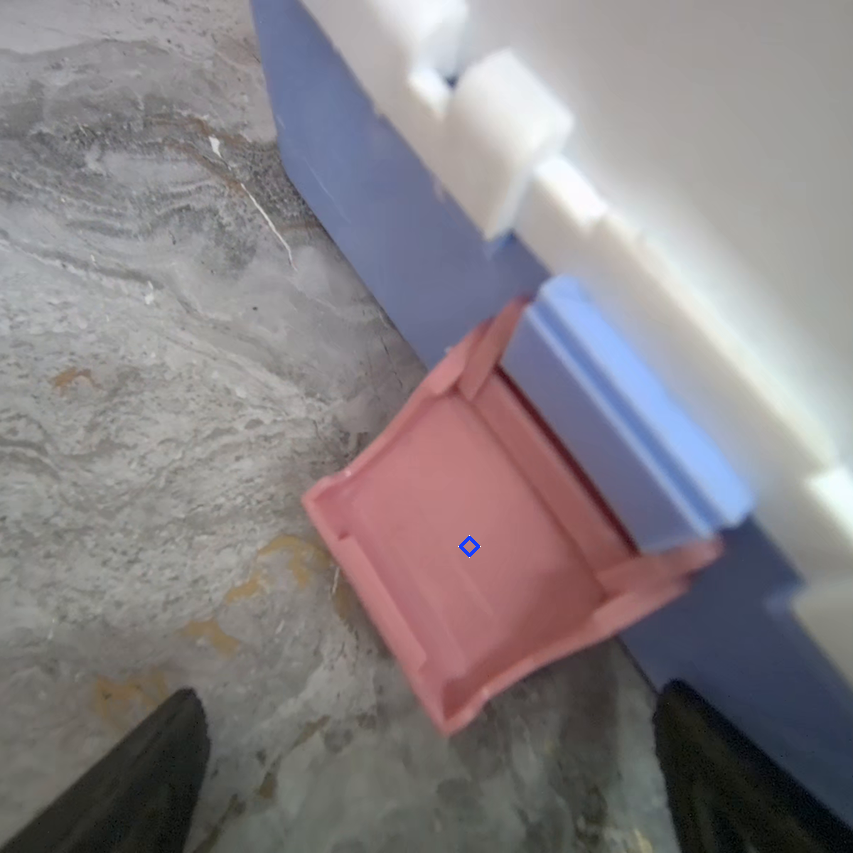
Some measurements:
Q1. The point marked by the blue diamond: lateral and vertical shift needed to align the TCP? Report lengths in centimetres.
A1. Right 0.8cm, then up 3.4cm.

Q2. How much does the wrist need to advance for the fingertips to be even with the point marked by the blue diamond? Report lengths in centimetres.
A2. 0.6cm.

